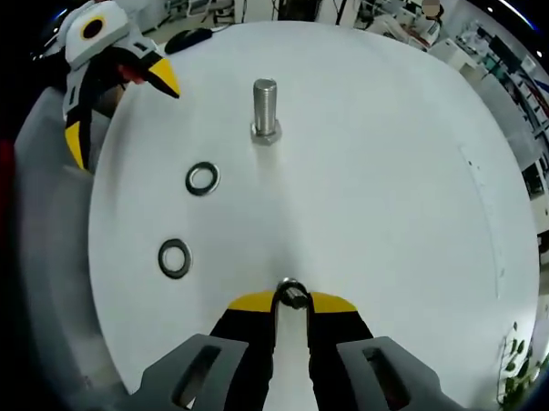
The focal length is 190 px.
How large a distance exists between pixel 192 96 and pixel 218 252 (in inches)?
8.06

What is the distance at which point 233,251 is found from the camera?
0.155m

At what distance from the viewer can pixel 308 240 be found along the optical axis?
0.522 ft

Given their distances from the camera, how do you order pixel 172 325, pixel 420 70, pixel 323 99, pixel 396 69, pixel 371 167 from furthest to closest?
pixel 420 70, pixel 396 69, pixel 323 99, pixel 371 167, pixel 172 325

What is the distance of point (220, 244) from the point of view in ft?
0.513

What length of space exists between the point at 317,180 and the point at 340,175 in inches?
0.96

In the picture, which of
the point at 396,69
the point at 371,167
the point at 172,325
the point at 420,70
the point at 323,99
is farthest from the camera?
the point at 420,70

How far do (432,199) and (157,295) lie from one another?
1.026ft

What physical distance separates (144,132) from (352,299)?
29.9 centimetres

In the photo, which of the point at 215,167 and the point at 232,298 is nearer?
the point at 232,298

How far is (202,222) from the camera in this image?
6.38 inches

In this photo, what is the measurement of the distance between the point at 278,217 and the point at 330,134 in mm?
111

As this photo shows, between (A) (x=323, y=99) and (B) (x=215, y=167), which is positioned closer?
(B) (x=215, y=167)

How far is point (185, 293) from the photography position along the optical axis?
142 millimetres

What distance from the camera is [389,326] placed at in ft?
0.435

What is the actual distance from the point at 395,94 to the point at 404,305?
312 mm

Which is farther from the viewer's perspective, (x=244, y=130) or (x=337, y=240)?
(x=244, y=130)

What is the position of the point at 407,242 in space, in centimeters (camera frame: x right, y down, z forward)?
(13.4, 3.7, 15.9)

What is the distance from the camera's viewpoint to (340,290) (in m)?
0.146

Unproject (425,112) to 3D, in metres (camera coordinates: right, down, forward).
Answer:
(0.259, -0.166, 0.230)

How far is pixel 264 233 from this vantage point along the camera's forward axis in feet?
0.526

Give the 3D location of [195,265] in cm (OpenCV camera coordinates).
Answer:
(-6.8, 5.1, 15.0)

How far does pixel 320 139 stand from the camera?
0.633 feet
